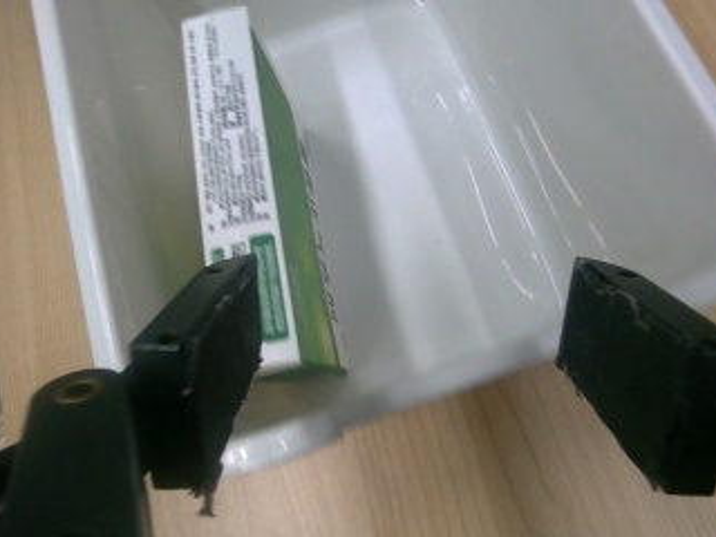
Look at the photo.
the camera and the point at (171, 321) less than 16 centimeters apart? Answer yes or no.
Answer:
Yes.
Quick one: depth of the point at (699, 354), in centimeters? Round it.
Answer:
6
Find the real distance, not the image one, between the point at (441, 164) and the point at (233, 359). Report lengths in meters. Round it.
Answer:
0.21
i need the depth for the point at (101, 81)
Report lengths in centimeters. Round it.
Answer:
17
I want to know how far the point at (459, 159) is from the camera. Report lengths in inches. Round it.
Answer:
11
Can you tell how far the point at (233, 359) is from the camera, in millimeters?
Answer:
84
